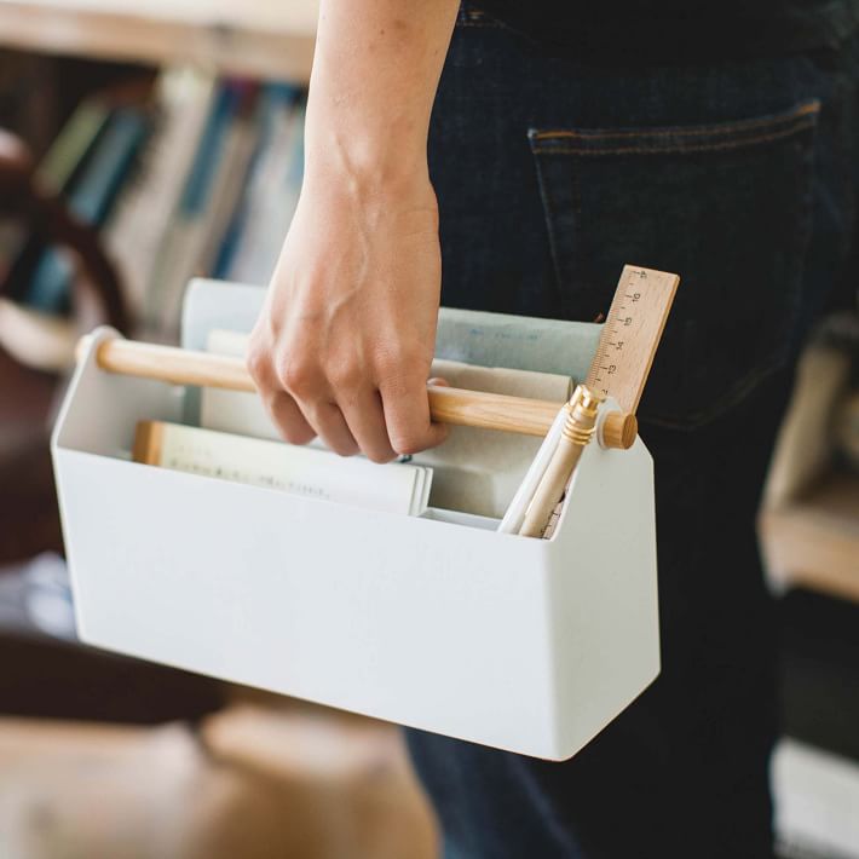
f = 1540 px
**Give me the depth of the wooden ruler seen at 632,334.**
Around 63.9 cm.

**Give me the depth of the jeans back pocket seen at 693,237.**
Around 69.1 cm.

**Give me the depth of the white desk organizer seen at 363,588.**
Around 65.2 cm.

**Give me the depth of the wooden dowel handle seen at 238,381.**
Around 67.8 cm.

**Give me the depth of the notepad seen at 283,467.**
Around 69.3 cm.

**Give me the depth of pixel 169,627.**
Around 71.7 cm.

